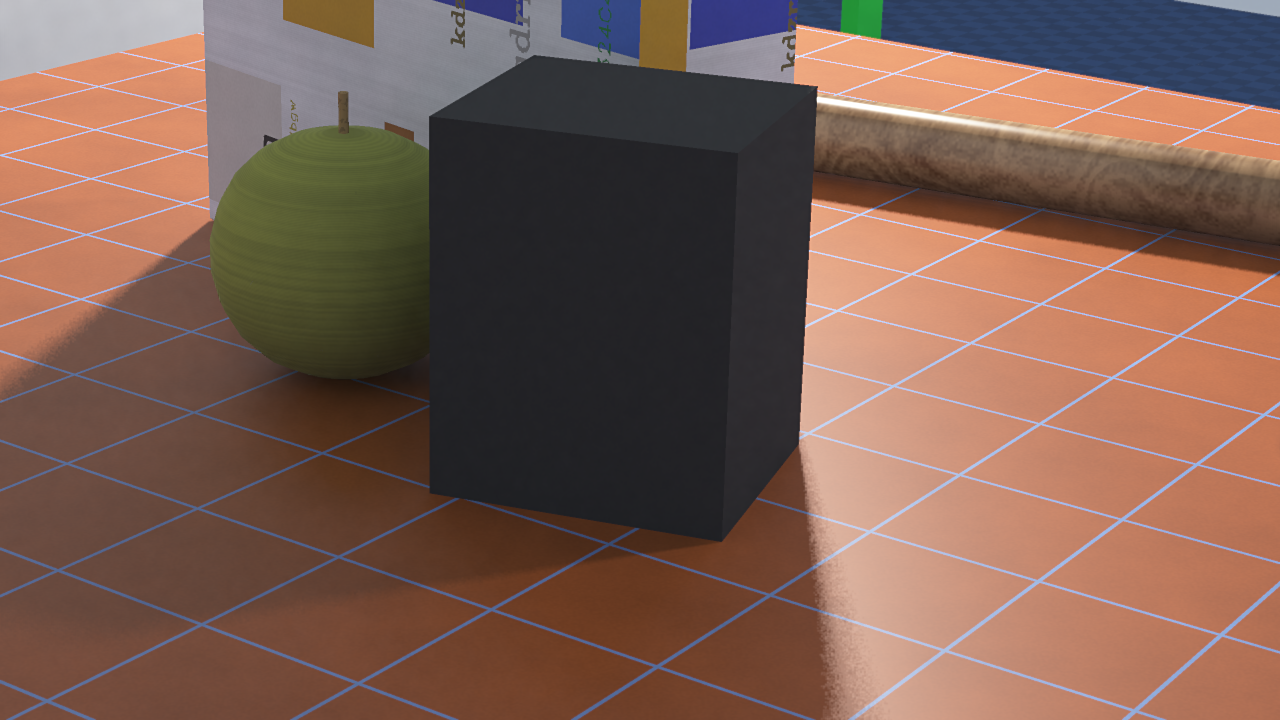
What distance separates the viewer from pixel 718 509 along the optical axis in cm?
55.6

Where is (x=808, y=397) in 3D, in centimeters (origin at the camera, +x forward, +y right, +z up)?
(64.2, 4.2, -0.9)

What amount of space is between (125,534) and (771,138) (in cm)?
16.3

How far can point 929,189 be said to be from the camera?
81.2 cm

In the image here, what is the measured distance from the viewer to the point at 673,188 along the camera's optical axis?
535mm

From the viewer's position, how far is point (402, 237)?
0.61 m

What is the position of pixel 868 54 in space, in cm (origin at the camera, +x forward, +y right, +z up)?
(98.8, 8.8, 11.7)

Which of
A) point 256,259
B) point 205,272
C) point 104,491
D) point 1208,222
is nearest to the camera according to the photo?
point 104,491

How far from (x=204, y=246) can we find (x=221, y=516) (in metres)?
0.19

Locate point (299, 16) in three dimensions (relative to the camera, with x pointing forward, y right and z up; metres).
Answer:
(0.709, -0.094, 0.094)

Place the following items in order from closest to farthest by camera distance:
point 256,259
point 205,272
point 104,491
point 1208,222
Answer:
point 104,491
point 256,259
point 205,272
point 1208,222

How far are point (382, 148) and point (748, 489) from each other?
0.13m

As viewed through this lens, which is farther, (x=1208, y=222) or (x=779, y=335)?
(x=1208, y=222)

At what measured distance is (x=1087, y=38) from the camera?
5.24 m

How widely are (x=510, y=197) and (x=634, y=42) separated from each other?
77 mm

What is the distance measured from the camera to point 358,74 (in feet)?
2.28

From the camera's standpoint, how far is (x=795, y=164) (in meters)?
0.57

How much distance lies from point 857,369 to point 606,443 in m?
0.12

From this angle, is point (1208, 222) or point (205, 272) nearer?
point (205, 272)

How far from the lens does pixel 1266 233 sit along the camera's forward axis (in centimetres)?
76.1

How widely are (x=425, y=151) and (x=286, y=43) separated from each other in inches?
3.89

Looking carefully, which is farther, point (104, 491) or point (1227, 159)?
point (1227, 159)

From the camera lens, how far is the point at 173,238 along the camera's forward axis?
74.9 cm
